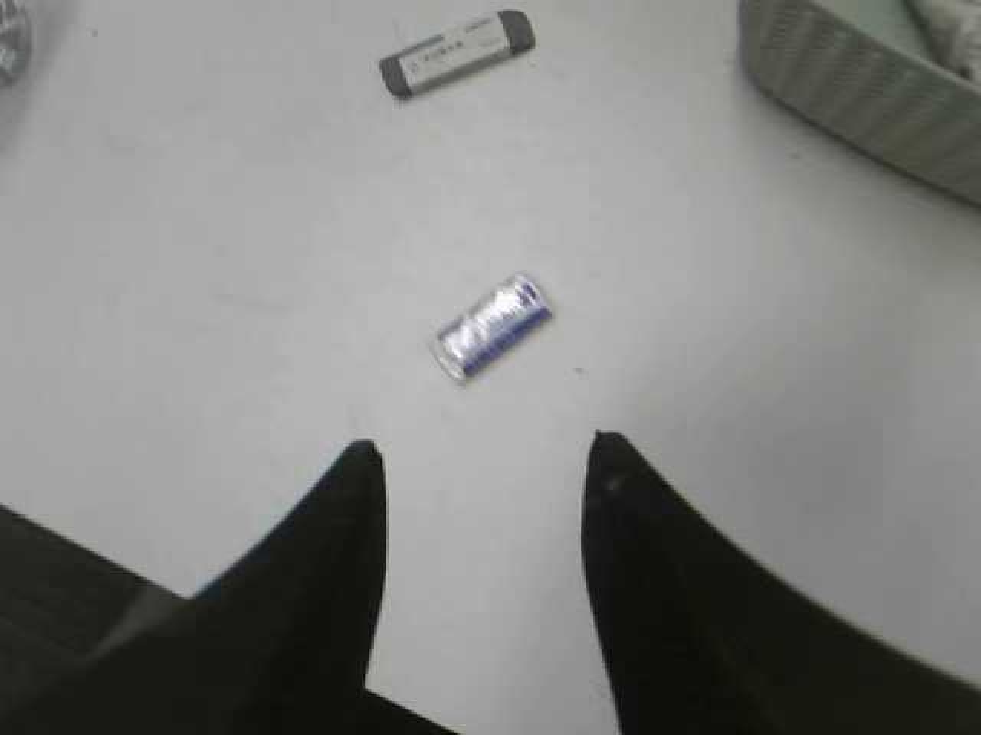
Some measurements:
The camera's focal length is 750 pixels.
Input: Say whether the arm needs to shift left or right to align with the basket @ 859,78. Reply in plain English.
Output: Pretty sure it's right.
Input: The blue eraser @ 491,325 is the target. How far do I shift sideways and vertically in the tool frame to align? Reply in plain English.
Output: To line the gripper up with the blue eraser @ 491,325 in its own frame, it should move 1 cm to the right and 5 cm down.
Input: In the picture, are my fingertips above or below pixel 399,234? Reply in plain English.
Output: In the picture, the fingertips are below pixel 399,234.
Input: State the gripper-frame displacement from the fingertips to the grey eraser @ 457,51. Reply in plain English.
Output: To get to the grey eraser @ 457,51: 1 cm to the left, 5 cm up and 23 cm forward.
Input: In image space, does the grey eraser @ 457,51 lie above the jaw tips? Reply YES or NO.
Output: YES.
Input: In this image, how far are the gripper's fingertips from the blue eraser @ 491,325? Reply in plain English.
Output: 19 cm, roughly.
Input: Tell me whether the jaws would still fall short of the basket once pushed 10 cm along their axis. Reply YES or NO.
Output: YES
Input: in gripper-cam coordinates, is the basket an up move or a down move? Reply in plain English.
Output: That's a move up.
